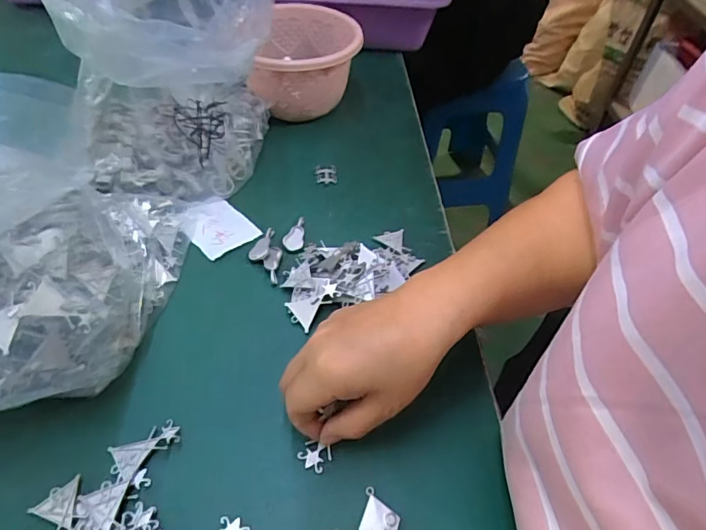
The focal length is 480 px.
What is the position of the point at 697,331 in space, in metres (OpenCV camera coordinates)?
(0.133, 0.026, 0.186)

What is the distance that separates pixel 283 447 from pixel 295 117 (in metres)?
0.376

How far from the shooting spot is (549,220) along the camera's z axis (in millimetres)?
335

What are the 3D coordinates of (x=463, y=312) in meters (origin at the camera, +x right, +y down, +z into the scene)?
(0.067, 0.029, 0.292)

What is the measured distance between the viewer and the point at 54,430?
318 mm

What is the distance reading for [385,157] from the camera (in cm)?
53.8

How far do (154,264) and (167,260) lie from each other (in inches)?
0.68

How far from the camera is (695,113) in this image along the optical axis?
0.211 metres

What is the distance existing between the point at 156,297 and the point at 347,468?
0.667 ft

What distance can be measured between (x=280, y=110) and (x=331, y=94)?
0.197ft

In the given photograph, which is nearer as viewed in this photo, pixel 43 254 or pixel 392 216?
pixel 43 254

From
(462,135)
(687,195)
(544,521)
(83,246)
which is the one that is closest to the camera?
(687,195)

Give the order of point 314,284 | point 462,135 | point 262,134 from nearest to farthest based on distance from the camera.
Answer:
point 314,284 → point 262,134 → point 462,135

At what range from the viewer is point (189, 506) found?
29.1 centimetres

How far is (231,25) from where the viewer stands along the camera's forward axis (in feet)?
1.228

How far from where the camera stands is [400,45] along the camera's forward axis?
2.127 feet

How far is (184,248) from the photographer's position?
436mm

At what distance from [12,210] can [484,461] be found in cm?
36.1

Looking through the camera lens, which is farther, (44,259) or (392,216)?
(392,216)

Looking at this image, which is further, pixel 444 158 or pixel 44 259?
pixel 444 158

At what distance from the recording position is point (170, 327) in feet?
1.239

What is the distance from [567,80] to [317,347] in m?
1.699

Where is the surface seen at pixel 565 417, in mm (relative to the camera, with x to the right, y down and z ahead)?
(101, 73, 228)
